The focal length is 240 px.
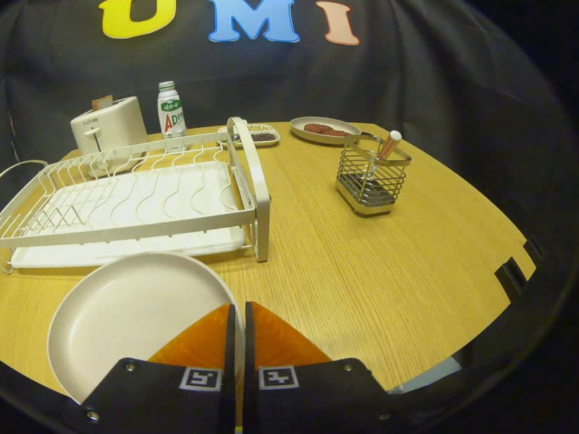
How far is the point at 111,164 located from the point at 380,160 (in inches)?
10.32

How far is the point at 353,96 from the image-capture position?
1.509 feet

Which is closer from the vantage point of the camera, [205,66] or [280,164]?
[280,164]

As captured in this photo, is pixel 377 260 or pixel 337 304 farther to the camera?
pixel 377 260

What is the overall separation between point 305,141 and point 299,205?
16.6cm

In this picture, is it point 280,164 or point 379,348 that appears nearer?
point 379,348

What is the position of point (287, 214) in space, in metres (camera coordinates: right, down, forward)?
(-0.002, -0.002, 0.186)

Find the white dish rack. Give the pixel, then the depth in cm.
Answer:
(122, 197), 17.7 cm

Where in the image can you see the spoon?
(388, 144)

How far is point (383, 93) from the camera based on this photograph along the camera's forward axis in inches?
18.42

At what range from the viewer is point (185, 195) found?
0.19 m

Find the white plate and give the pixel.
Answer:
(122,320)

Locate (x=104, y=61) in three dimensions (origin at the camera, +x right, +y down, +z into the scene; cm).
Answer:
(-32.8, -35.1, 24.2)

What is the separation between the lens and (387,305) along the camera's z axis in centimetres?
12.2

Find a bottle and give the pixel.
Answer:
[170, 110]

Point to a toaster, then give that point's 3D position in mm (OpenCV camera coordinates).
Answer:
(108, 126), at (-181, -111, 173)

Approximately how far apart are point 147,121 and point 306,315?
0.47 m

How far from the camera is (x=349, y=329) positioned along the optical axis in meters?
0.11

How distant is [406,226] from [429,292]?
0.07 m

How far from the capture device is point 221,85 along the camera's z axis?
1.229 ft

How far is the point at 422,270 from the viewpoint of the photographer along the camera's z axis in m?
0.14

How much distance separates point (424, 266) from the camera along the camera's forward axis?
147 millimetres

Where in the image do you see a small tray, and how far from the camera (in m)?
(261,135), 0.305 m
